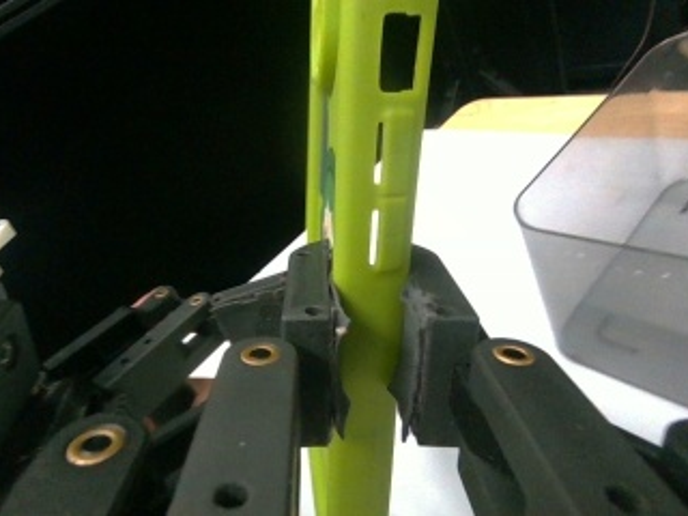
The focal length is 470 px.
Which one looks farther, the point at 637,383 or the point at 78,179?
the point at 78,179

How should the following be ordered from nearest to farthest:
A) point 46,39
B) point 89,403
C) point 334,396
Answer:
point 334,396
point 89,403
point 46,39

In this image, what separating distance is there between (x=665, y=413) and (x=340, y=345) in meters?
0.209

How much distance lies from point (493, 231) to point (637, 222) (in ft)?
0.302

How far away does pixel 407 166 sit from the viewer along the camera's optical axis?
3.13 inches

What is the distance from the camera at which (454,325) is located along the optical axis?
0.076m

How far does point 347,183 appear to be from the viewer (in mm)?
79

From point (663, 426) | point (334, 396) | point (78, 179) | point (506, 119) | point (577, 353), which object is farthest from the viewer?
point (78, 179)

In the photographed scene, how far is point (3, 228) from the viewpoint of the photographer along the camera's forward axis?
122mm

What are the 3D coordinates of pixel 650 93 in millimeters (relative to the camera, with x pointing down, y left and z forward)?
(-94, -175, 277)

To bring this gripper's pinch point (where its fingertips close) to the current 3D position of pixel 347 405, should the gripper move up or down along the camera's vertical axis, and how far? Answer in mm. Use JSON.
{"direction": "down", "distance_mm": 21}

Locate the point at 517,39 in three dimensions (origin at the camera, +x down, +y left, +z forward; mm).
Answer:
(-586, -462, 1279)

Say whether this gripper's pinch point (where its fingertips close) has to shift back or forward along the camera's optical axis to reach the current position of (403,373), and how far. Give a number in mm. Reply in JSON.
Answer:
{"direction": "back", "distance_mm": 27}

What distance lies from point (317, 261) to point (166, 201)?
884 millimetres

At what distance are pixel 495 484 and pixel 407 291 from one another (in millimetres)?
34

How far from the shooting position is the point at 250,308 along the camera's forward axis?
16.3 centimetres

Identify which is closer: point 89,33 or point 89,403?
point 89,403

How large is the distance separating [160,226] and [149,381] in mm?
824

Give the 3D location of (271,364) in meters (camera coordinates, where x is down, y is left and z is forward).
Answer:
(0.015, 0.010, 0.066)

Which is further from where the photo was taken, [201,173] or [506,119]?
[201,173]

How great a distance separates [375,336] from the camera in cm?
8.9

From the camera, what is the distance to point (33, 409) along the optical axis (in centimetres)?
13.4

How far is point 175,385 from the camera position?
0.155m

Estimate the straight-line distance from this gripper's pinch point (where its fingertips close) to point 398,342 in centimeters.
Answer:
2.7

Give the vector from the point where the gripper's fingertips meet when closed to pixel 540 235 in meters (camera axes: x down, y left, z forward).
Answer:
(-0.016, -0.082, 0.092)

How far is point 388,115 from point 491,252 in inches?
11.49

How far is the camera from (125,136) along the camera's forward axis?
0.825 metres
